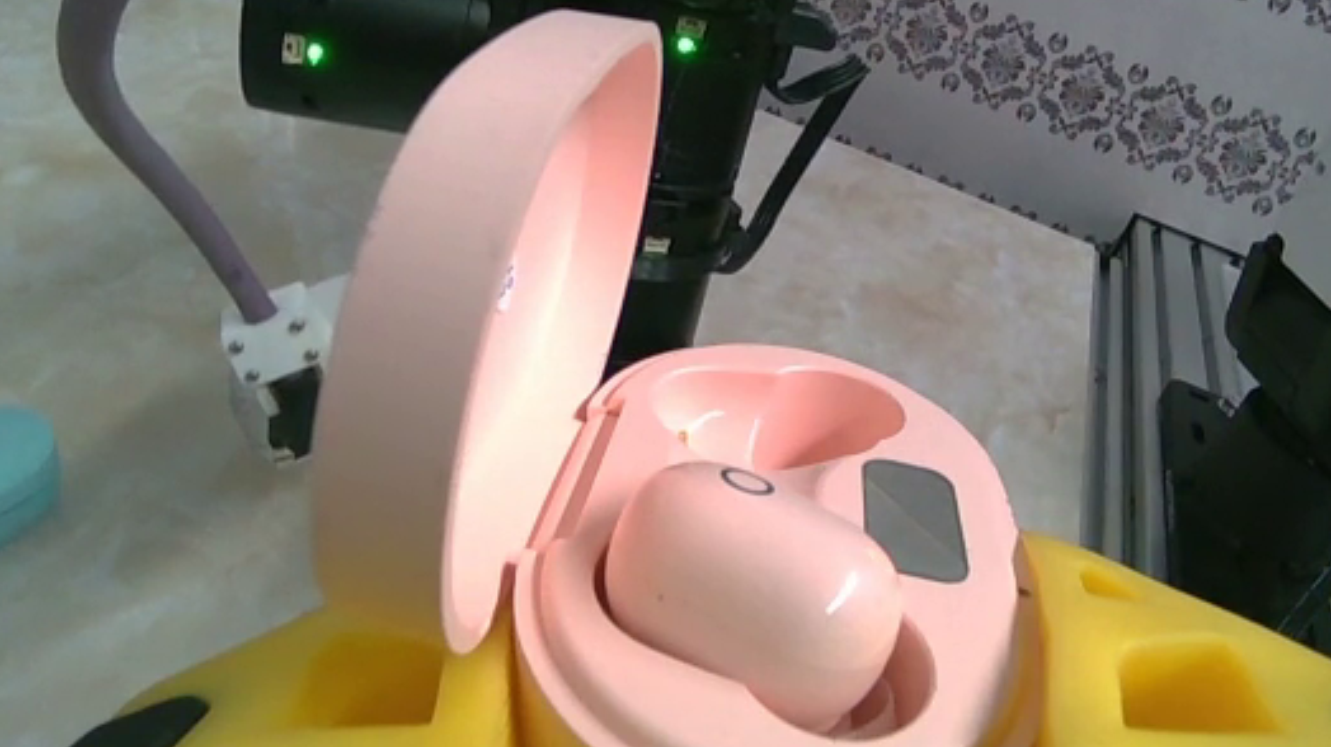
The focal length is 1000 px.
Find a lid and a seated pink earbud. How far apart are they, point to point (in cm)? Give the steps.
Lid: pixel (494, 265), depth ~ 6.2 cm
Seated pink earbud: pixel (730, 575), depth ~ 7.1 cm
Gap in the image plane ~ 2.6 cm
Depth gap = 7.1 - 6.2 = 0.9 cm
Straight-line distance = sqrt(gap in the image plane**2 + depth gap**2) = sqrt(2.6**2 + 0.9**2) = 2.8 cm
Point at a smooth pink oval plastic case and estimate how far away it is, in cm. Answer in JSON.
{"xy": [438, 329], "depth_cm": 6.1}
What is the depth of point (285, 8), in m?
0.216
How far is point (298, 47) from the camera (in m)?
0.220
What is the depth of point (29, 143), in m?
0.457
